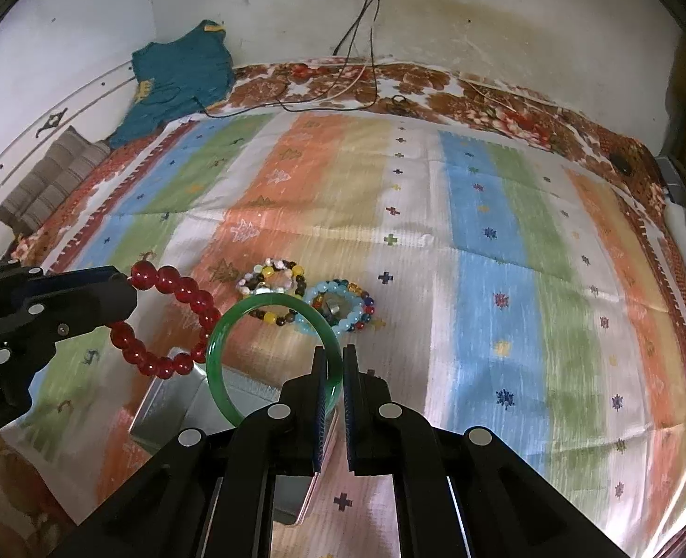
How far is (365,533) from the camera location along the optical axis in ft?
0.512

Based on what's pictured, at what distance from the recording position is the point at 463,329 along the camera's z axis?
27.8 cm

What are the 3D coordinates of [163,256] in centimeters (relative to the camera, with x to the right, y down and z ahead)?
(-24.6, -3.3, 33.9)

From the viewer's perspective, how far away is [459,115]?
0.623 m

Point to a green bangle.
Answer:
[274,355]

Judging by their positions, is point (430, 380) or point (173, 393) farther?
point (430, 380)

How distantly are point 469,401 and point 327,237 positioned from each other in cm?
24.9

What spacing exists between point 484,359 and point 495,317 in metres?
0.054

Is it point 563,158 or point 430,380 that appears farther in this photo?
point 563,158

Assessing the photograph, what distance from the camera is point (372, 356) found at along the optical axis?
0.265 meters

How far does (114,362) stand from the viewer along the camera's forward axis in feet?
0.781

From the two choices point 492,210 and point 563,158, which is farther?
point 563,158

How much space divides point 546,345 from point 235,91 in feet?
3.276

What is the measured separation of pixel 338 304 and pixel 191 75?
946 mm

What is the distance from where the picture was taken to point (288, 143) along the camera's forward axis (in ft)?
1.662

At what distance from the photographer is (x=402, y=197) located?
0.403 m

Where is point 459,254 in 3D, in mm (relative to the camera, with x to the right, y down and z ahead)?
(142, -30, 331)

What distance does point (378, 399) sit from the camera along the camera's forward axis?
0.279 feet
